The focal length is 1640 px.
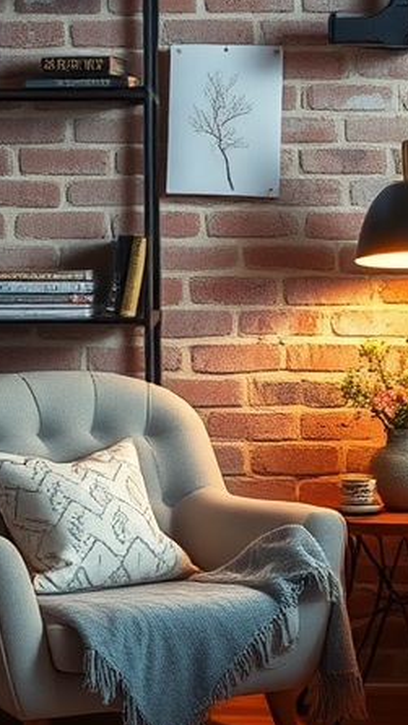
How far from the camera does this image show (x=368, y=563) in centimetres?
436

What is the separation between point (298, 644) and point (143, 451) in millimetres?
754

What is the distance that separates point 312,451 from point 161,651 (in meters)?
1.16

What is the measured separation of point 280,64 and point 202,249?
1.73ft

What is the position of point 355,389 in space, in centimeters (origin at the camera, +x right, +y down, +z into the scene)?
(37, 7, 404)

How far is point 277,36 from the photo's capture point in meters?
4.30

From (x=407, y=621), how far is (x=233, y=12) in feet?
5.43

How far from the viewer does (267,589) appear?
342 cm

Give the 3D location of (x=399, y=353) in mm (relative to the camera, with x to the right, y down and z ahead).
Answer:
(517, -24, 4317)

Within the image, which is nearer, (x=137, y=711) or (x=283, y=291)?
(x=137, y=711)

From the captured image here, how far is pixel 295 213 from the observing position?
4321 mm

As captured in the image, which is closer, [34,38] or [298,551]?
[298,551]

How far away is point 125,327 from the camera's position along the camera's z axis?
4353mm

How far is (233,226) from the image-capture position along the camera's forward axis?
4331 millimetres

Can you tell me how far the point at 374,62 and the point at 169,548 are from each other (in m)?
1.44

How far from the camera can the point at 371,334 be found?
4319mm

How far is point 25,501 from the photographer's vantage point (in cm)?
359

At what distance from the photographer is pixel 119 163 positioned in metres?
4.35

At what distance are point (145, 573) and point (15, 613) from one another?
467 mm

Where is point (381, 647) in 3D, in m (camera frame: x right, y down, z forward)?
(0.47, 0.76, 4.35)
